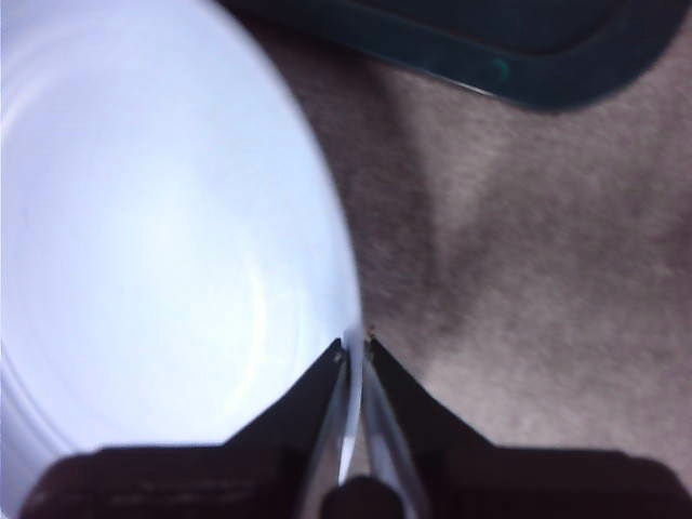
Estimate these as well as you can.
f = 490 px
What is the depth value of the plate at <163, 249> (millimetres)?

It's about 161 mm away.

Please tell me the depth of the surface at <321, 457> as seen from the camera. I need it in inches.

Roughly 3.5 in.

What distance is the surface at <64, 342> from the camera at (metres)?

0.180 m from the camera.

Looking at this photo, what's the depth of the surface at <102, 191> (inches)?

The depth is 6.4 in.

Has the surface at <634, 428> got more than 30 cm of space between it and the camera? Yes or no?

no

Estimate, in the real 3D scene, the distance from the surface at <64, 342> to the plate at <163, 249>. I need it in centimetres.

roughly 5.9 cm

